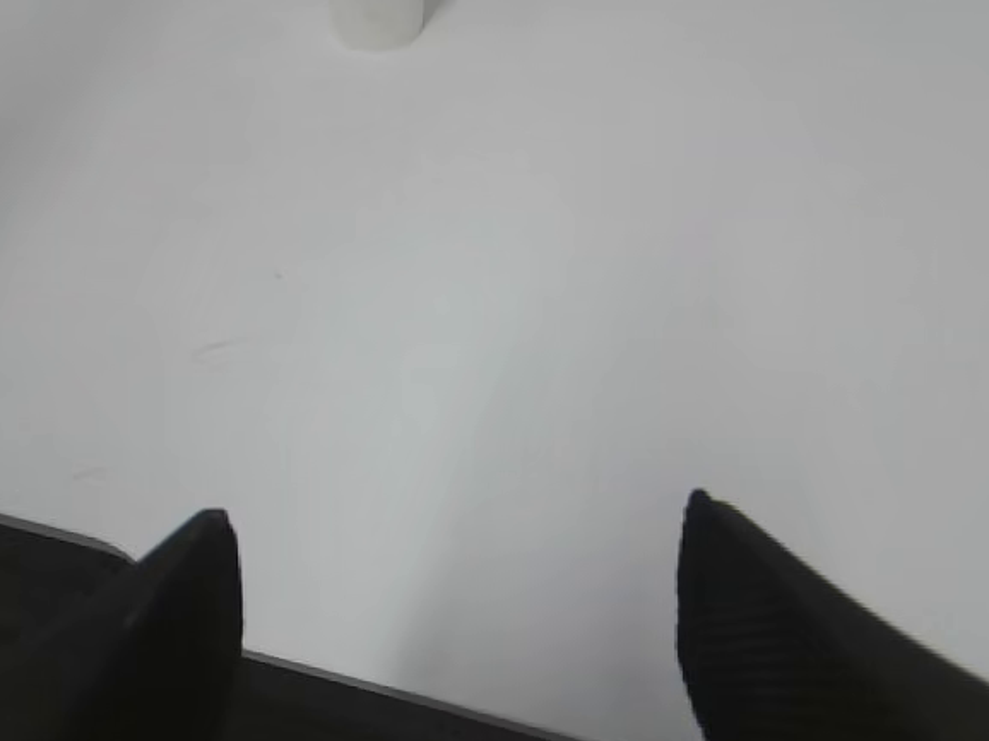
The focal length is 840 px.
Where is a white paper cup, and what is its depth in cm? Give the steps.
Pixel: (402, 26)
Edges: (336, 25), (423, 25)
Size in the image = 423 - 336 = 87 px
Actual size ≈ 5.0 cm
Distance from the camera = focal length * actual size / size in the image = 840 * 5.0 / 87 = 48.3 cm
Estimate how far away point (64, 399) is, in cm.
35.8
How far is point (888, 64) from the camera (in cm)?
49.4
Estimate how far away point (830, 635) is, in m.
0.08
